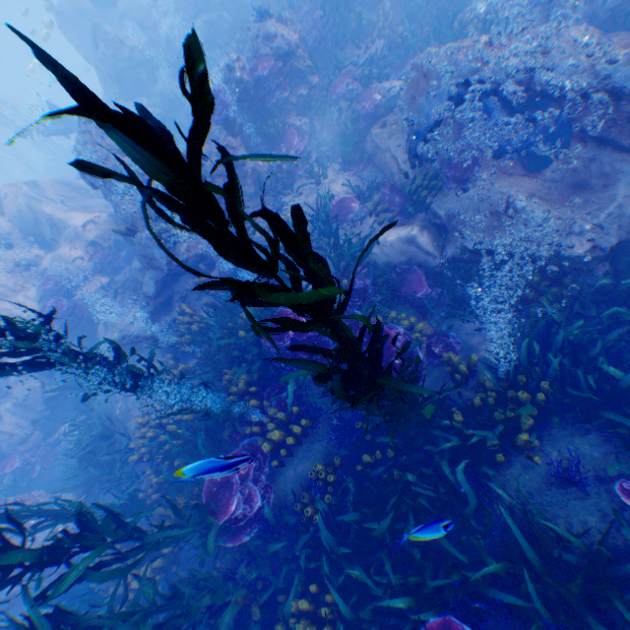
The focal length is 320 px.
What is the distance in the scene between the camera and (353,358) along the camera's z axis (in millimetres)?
2627

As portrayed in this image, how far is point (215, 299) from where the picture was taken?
920 centimetres

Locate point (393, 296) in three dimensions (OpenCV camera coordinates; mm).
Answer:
(1856, -432, 7473)

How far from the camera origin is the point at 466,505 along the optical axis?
4.84m

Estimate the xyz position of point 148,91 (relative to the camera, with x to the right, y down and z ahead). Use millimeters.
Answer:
(-9344, -12541, 17641)

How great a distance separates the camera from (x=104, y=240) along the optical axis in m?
12.4

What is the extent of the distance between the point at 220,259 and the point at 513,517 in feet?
28.8

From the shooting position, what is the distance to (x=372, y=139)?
882 cm

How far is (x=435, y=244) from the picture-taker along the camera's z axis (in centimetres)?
744

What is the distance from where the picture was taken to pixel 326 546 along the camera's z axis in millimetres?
4949

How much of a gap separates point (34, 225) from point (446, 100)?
15.9 m

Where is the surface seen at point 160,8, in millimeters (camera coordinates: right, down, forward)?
(-8941, -17796, 18281)

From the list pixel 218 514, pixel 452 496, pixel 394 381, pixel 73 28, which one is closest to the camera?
pixel 394 381

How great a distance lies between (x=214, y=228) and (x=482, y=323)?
668 cm

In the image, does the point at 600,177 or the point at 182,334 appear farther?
the point at 182,334

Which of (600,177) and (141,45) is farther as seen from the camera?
(141,45)

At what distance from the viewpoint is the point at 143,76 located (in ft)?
58.5

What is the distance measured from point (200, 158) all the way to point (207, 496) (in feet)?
21.3

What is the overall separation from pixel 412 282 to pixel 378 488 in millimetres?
4309

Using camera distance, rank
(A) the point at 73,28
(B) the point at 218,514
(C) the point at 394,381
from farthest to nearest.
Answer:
(A) the point at 73,28 > (B) the point at 218,514 > (C) the point at 394,381

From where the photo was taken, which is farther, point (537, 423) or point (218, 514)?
point (218, 514)

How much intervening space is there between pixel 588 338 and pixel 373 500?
181 inches

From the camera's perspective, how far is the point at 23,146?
127 feet
